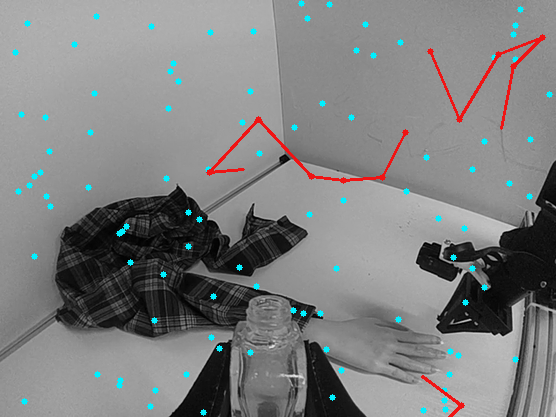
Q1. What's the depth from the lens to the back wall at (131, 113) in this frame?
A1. 515 mm

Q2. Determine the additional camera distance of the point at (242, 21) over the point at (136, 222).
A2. 150 mm

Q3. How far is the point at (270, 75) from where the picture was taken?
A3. 808 mm

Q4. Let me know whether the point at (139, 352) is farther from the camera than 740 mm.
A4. no

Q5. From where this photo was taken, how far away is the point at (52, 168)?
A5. 417 mm

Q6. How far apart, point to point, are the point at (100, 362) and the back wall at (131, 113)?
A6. 452 mm

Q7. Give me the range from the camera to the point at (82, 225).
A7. 465 mm

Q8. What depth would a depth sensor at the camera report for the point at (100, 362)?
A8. 376 mm

